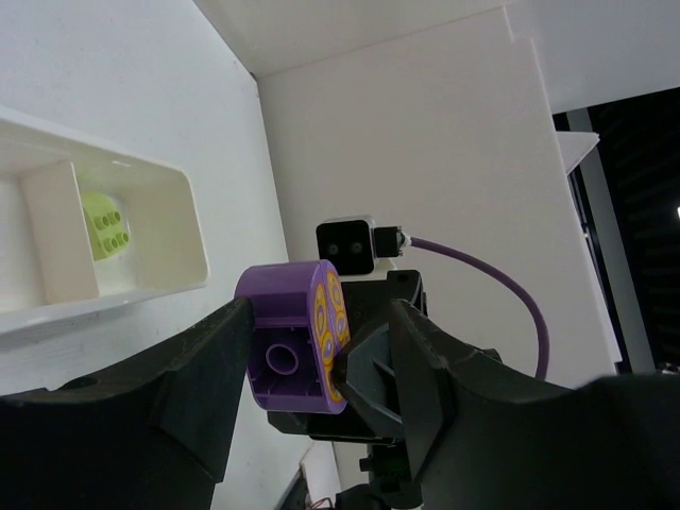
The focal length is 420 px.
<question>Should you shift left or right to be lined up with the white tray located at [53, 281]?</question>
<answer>left</answer>
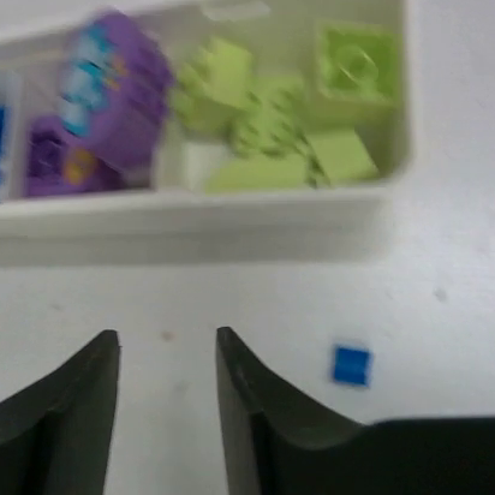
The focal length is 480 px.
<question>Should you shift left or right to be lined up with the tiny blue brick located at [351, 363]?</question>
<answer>right</answer>
